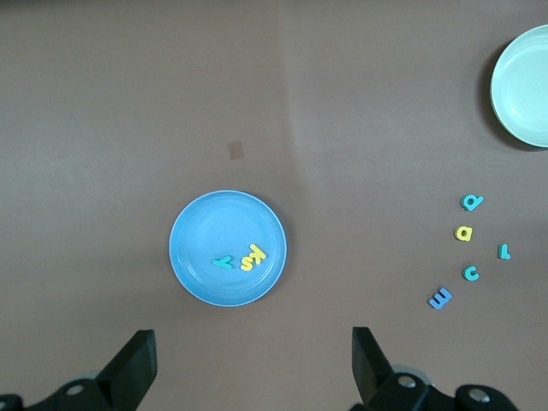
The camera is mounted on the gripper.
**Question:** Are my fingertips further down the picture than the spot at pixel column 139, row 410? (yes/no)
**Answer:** No

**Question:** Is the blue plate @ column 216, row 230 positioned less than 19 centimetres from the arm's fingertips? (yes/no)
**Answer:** No

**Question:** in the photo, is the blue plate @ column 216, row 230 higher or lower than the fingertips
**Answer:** Higher

